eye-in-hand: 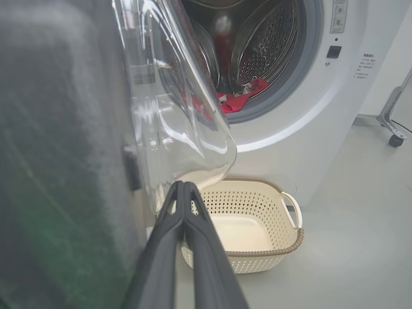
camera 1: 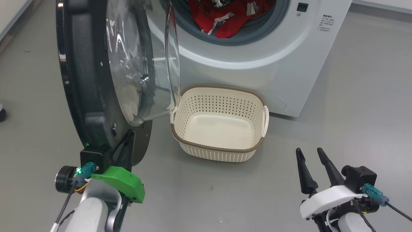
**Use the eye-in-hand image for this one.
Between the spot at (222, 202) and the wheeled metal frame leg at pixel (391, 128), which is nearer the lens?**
spot at (222, 202)

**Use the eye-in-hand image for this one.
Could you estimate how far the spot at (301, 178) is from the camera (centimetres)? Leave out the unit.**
51.9

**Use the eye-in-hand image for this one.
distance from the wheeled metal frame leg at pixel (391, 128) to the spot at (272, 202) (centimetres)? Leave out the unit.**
75.6

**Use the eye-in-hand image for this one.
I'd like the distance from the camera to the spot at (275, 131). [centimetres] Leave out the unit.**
45.1

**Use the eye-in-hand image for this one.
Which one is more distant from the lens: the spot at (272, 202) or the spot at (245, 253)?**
spot at (272, 202)

